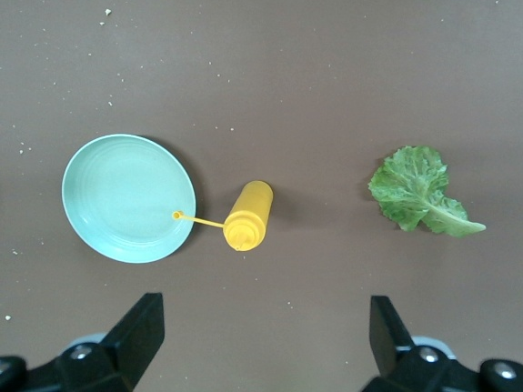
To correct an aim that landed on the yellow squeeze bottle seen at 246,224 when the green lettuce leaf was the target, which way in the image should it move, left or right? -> right
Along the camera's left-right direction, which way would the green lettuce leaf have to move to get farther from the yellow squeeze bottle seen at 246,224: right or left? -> right
